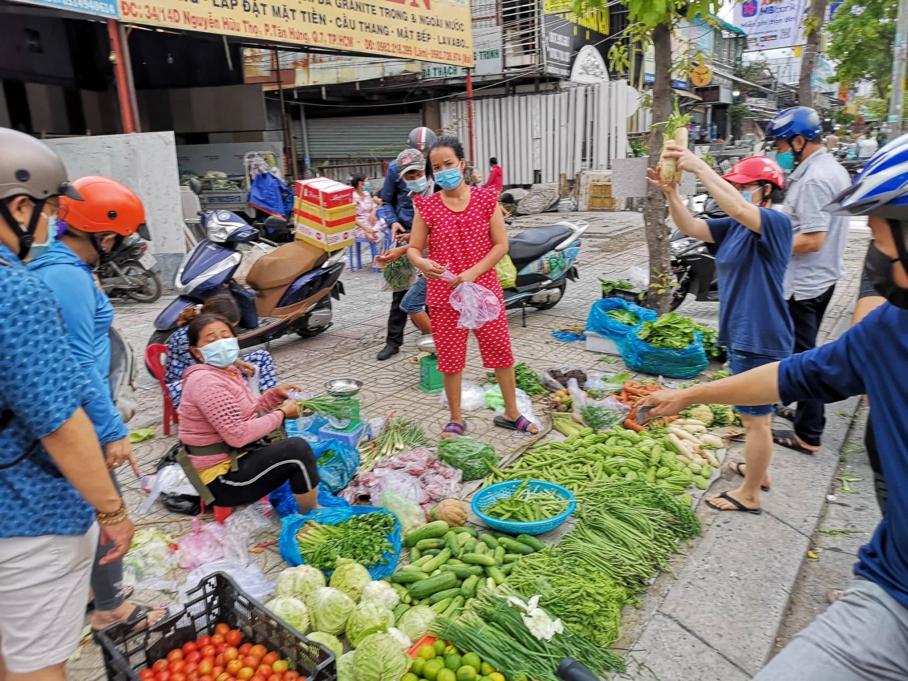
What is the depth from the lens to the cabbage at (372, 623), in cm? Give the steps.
Edge pixels: (345, 634), (392, 611)
True size parallel to the image plane ~ 22.7 cm
Size in the image = sqrt((392 - 345)**2 + (634 - 611)**2) = 52 px
Focal length ~ 630 px
Depth = focal length * true size / size in the image = 630 * 22.7 / 52 = 275.0 cm
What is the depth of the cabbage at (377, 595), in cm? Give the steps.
Edge pixels: (363, 589), (399, 598)
True size parallel to the image plane ~ 17.1 cm
Size in the image = sqrt((399 - 363)**2 + (598 - 589)**2) = 37 px
Depth = focal length * true size / size in the image = 630 * 17.1 / 37 = 291.2 cm
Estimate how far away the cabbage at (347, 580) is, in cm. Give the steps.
Edge pixels: (337, 560), (371, 580)
True size parallel to the image plane ~ 18.6 cm
Size in the image = sqrt((371 - 337)**2 + (580 - 560)**2) = 39 px
Depth = focal length * true size / size in the image = 630 * 18.6 / 39 = 300.5 cm
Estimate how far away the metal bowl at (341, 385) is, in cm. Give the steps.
Edge pixels: (324, 386), (362, 386)
True size parallel to the image plane ~ 27.5 cm
Size in the image = 362 - 324 = 38 px
Depth = focal length * true size / size in the image = 630 * 27.5 / 38 = 455.9 cm
